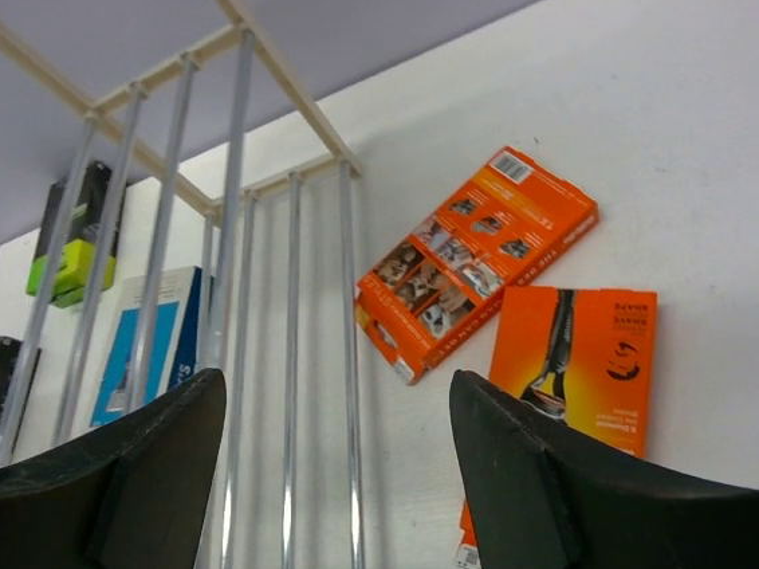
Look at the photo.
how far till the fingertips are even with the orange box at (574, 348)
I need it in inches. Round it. 5
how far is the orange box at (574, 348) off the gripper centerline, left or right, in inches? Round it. 6 to the right
